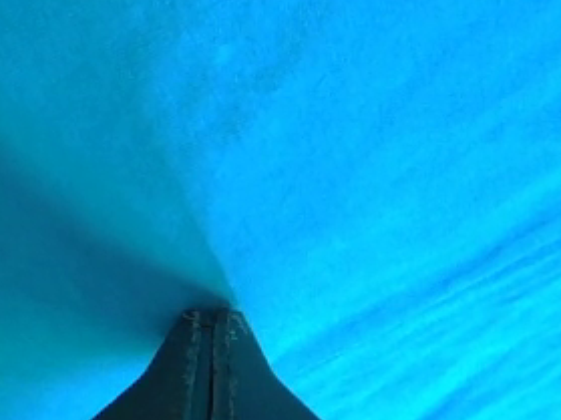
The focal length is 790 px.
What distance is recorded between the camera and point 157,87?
0.360 feet

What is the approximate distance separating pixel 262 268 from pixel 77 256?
3.5cm

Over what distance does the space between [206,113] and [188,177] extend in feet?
0.039

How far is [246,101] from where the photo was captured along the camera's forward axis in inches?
4.64

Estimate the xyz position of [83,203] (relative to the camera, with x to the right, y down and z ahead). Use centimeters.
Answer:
(-3.0, -0.1, 11.8)

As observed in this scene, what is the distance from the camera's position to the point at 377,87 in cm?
12.6

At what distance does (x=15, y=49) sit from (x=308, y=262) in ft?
0.232

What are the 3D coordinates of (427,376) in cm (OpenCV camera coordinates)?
(3.6, 4.1, 19.8)

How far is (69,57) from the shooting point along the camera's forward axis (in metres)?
0.101

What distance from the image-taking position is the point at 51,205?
11.6 cm

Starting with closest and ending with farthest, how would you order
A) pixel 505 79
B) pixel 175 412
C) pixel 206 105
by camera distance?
pixel 175 412
pixel 206 105
pixel 505 79

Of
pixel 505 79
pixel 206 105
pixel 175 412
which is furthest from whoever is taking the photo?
pixel 505 79

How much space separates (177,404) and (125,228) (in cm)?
3.8

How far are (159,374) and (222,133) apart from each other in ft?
0.123

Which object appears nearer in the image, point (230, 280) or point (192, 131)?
point (192, 131)

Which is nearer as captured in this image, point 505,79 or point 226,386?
point 226,386

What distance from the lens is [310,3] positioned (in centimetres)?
11.1

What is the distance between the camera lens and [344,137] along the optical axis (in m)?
0.130

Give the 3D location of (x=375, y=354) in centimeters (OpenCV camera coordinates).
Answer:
(2.1, 3.3, 18.1)

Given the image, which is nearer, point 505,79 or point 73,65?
point 73,65

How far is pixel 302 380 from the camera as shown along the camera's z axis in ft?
0.577

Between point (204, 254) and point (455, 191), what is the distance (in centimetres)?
4.9

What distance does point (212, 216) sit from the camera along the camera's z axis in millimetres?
131
